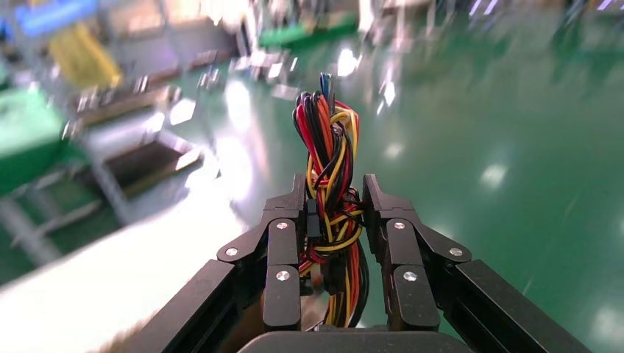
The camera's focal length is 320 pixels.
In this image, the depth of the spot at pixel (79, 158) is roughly 120cm.
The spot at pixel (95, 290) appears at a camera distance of 75cm.
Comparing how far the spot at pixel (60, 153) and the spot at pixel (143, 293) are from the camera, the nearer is the spot at pixel (143, 293).
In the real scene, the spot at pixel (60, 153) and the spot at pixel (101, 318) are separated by 75cm, point to point.
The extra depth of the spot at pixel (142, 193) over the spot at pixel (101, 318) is 86cm.
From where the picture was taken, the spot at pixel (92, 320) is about 68cm away.
